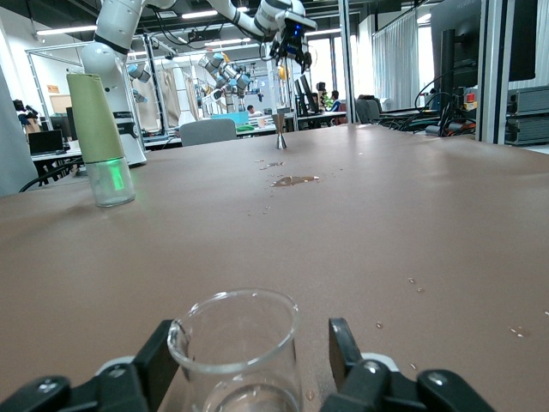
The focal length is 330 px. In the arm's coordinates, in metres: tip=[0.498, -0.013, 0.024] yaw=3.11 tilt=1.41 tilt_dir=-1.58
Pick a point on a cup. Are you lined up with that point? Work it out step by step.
Cup: pixel (233, 343)
Where the gripper would land if it went straight down: (263, 383)
Error right in the picture ~ -0.014 m
Error up in the picture ~ 0.012 m
Picture right, in the arm's axes = (cos(yaw), sin(yaw)) = (cos(3.11), sin(3.11)) = (-1.000, 0.032)
Picture up, in the arm's axes = (-sin(yaw), cos(yaw)) = (-0.032, -1.000)
Move = error right * picture right + error up * picture up = -0.014 * (-1.000, 0.032) + 0.012 * (-0.032, -1.000) = (0.014, -0.012) m
Target = tip + move = (0.498, -0.013) + (0.014, -0.012) = (0.512, -0.025) m
Length of the move = sqrt(0.014**2 + (-0.012)**2) = 0.018 m
Lined up (within 0.02 m)? 0.018 < 0.02, so yes
